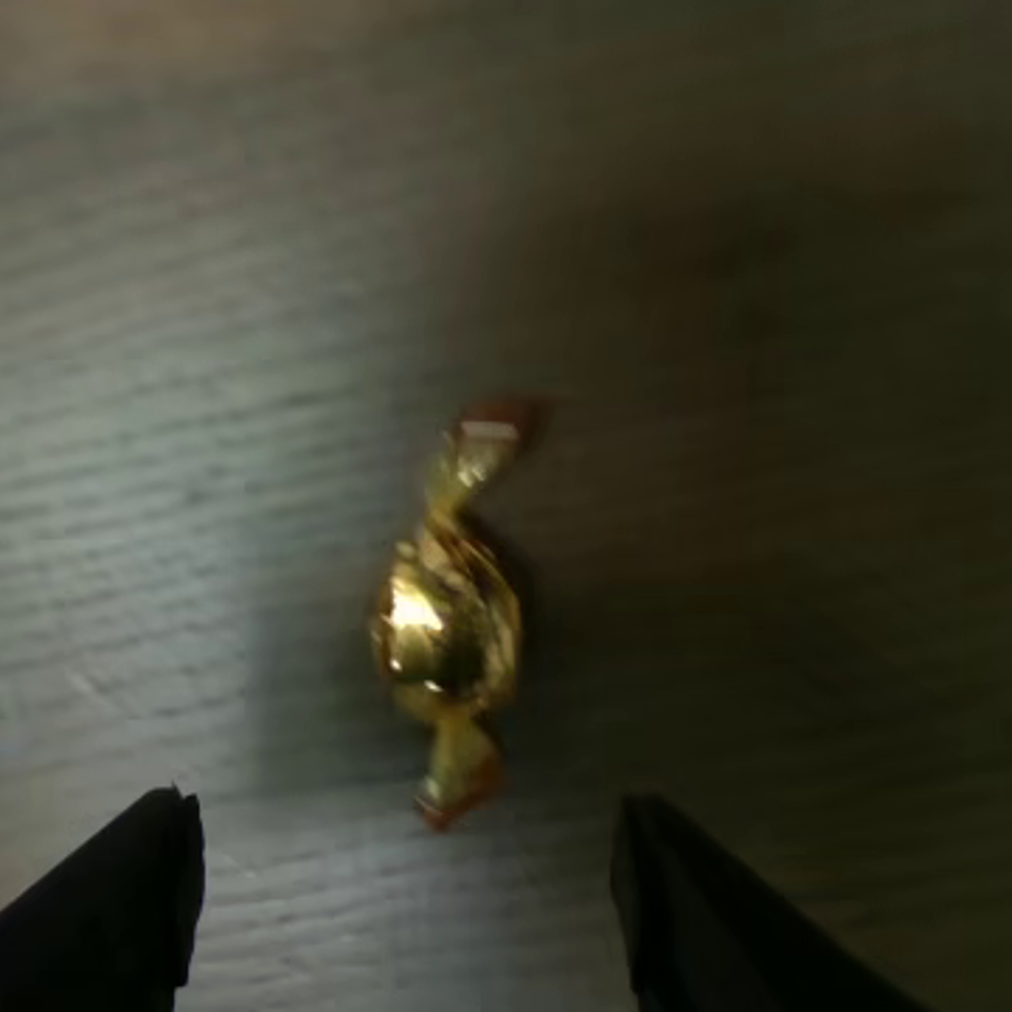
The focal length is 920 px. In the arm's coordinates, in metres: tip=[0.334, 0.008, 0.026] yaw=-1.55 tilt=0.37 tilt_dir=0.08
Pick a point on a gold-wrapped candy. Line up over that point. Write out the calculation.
Gold-wrapped candy: at (445, 628)
Spot straight below the gripper: (429, 703)
Gap right in the image ≈ 0.001 m
Gap up in the image ≈ 0.011 m
Image right, in the arm's axes = (cos(yaw), sin(yaw)) = (cos(-1.55), sin(-1.55)) = (0.021, -1.000)
Image up, in the arm's axes = (-sin(yaw), cos(yaw)) = (1.000, 0.021)
Move = gap right × image right + gap up × image up = 0.001 × (0.021, -1.000) + 0.011 × (1.000, 0.021) = (0.011, -0.001) m
New position = tip + move = (0.334, 0.008) + (0.011, -0.001) = (0.345, 0.007) m
Distance to move = √(0.011² + (-0.001)²) = 0.011 m
Lined up before the move (within 0.02 m)? 0.011 < 0.02, so yes
